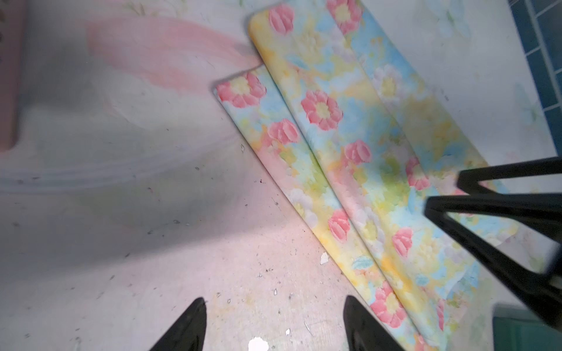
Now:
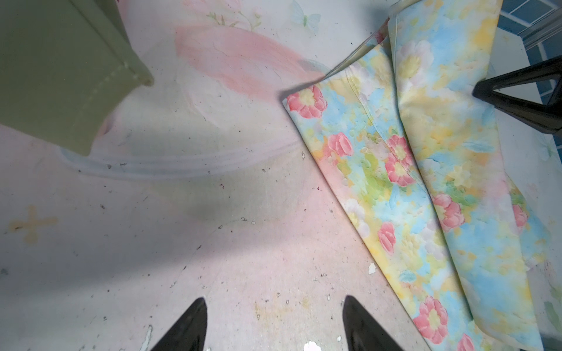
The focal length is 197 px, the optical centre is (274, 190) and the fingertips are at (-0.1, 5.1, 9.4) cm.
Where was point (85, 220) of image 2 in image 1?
out of view
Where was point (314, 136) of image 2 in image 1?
[250, 125]
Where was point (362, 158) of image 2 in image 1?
[309, 144]
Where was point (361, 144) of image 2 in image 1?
[308, 130]
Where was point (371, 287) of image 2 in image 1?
[323, 277]
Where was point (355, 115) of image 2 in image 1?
[298, 99]
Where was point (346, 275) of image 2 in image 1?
[295, 267]
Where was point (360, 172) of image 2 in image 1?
[307, 159]
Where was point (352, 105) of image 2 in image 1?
[295, 88]
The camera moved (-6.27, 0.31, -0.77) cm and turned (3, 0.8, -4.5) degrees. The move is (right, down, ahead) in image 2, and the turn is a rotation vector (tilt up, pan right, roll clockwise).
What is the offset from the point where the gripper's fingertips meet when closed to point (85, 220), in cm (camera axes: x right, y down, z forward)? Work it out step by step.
In image 1: out of view, so can't triangulate
Depth by eye ≈ 14.1 cm
Right of the camera = (x − centre x) × depth ÷ focal length = (85 − 274) × 14.1 ÷ 197 = -13.5 cm
Down from the camera = (y − centre y) × depth ÷ focal length = (220 − 190) × 14.1 ÷ 197 = 2.1 cm
From the fingertips = (right, down, depth) − fingertips = (-13.5, 2.1, 14.1) − (-0.1, 5.1, 9.4) = (-13.4, -3.0, 4.7) cm
Between the fingers? no
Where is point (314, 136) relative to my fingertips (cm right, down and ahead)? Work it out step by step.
In image 1: (250, 125)
Lens distortion: small
Without the rotation = (250, 125) rotated by (-3, -0.8, 4.5) degrees = (252, 134)
Disparity in x = 252 − 314 = -62 px
Pixels from centre = 252 − 274 = -22 px
Depth = (focal length × move right − pixels from centre × move ahead) ÷ disparity = (197 × (-6.27) − (-22) × (-0.77)) ÷ (-62) = (-1235.19 − 16.94) ÷ (-62) = -1252.13 ÷ (-62) = 20.2 cm
Right of the camera ≈ 4.2 cm
Down from the camera ≈ -5.2 cm
From the fingertips = (right, down, depth) − fingertips = (4.2, -5.2, 20.2) − (-0.1, 5.1, 9.4) = (4.3, -10.3, 10.8) cm
Between the fingers? no
